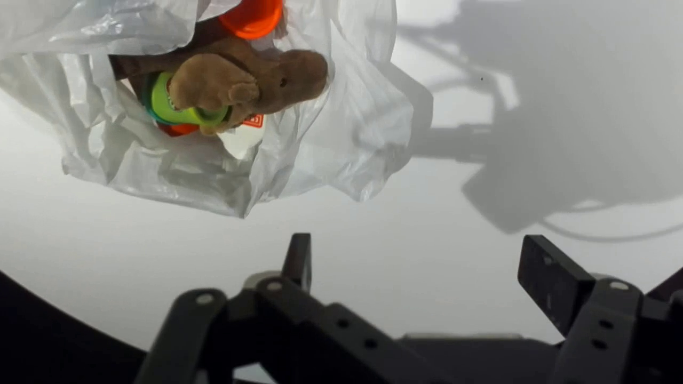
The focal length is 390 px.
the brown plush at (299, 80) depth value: 31.6 centimeters
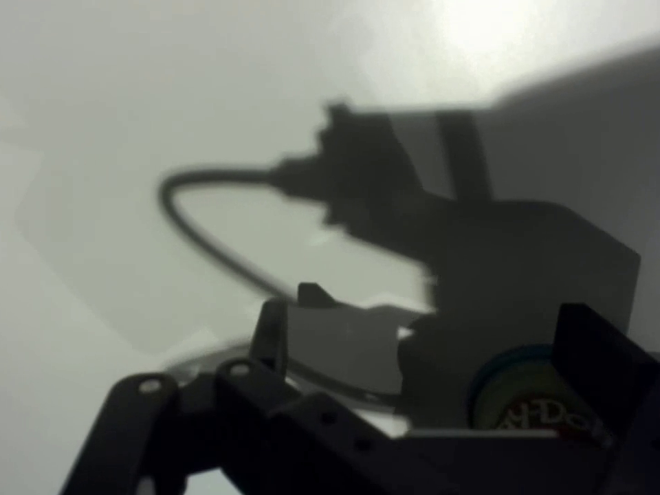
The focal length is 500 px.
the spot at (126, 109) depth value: 19.2 centimeters
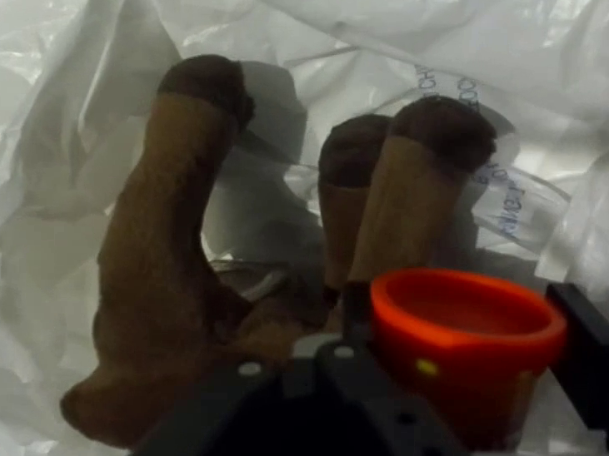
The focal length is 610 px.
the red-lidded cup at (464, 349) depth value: 13.0 centimeters
